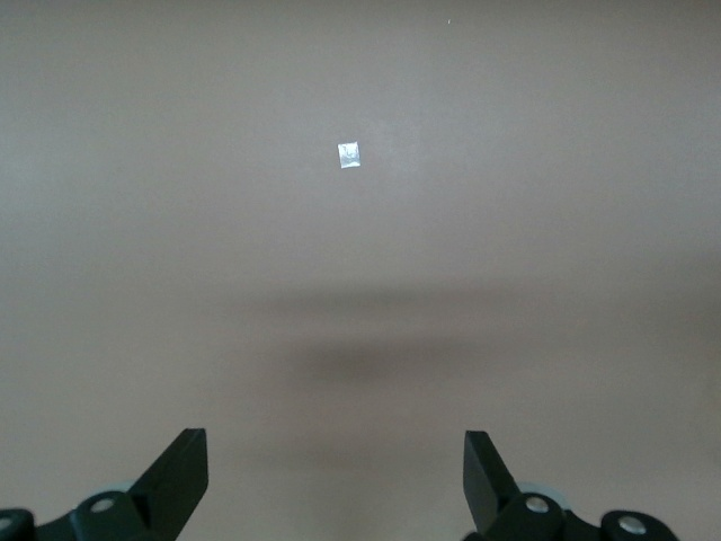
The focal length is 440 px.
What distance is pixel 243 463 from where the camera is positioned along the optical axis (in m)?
0.618

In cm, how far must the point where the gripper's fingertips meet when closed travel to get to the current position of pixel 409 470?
49.9

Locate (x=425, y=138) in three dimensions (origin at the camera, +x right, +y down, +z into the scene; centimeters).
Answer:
(7.5, -16.9, 53.7)

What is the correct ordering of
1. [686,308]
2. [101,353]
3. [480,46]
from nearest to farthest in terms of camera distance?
[480,46]
[686,308]
[101,353]

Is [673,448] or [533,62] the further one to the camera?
[673,448]

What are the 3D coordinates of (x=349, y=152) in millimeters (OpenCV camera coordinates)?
(-18, -152, 543)

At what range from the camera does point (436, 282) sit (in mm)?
565

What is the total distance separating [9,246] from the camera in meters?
0.578

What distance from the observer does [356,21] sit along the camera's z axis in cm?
51.8

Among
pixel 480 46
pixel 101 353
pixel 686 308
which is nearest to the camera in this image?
pixel 480 46

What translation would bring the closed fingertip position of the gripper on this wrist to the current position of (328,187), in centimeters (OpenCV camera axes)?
(-3.5, -17.3, 38.6)

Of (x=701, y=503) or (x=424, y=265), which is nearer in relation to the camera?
(x=424, y=265)

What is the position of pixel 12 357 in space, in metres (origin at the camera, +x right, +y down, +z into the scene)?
(-0.490, 0.115, 0.604)

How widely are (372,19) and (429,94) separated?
0.362 feet

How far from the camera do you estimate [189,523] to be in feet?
2.092

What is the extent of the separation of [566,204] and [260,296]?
0.407 metres

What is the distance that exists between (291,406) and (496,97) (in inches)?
18.88

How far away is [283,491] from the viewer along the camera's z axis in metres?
0.623

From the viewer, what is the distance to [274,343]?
58.7cm

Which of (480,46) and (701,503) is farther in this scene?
(701,503)

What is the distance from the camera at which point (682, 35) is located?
50.6cm

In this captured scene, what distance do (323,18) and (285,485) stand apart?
0.619 meters

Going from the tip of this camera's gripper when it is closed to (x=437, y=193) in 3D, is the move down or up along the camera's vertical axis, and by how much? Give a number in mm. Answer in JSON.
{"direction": "up", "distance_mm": 165}

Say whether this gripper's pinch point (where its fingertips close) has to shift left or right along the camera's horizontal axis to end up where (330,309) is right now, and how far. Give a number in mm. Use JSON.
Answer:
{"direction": "left", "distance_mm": 34}

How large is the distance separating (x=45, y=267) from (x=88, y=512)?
60.6cm

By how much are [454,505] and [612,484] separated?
220mm

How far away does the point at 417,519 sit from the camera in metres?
0.622
